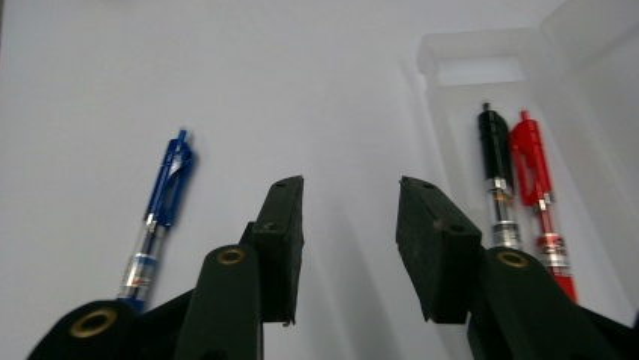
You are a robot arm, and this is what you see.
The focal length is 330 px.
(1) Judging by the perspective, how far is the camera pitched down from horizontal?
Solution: Roughly 64 degrees
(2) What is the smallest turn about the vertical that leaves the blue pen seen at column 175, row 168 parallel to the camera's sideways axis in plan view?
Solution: Roughly 85 degrees
